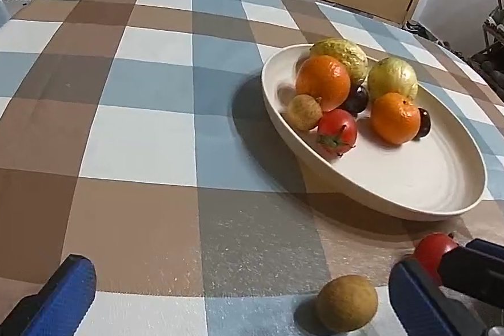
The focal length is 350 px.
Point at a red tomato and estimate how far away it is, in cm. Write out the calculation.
Position in the image: (337, 132)
Edge pixels: (337, 109), (337, 155)
Apparent size = 155 - 109 = 46 px
Actual size ~ 3.1 cm
Depth = focal length * actual size / apparent size = 350 * 3.1 / 46 = 23.6 cm
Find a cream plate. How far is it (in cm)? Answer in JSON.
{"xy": [426, 178], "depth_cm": 24.7}
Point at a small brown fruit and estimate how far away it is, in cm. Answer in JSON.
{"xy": [347, 302], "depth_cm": 13.5}
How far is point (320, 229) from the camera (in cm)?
19.1
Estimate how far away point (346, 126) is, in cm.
22.1
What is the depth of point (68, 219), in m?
0.156
